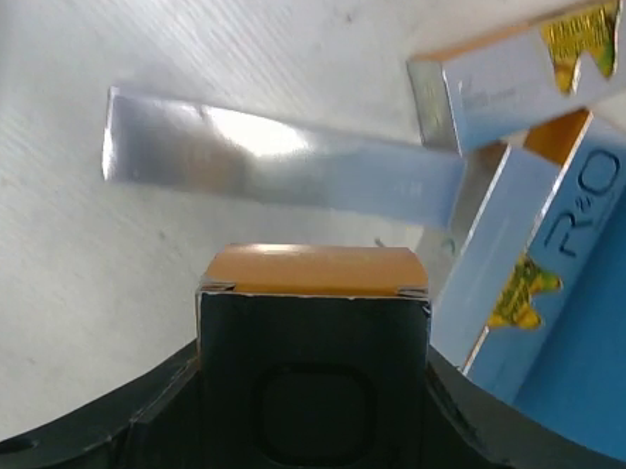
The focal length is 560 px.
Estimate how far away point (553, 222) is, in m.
0.309
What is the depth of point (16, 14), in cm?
23.4
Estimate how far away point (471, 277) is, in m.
0.303
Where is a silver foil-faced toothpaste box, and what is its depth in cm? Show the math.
Pixel: (486, 88)
Opposite edges: (573, 6), (604, 97)
Apparent span = sqrt((604 - 573)^2 + (97 - 6)^2) = 96 px
True span ≈ 4.9 cm
Depth = focal length * true span / apparent span = 560 * 4.9 / 96 = 28.6 cm
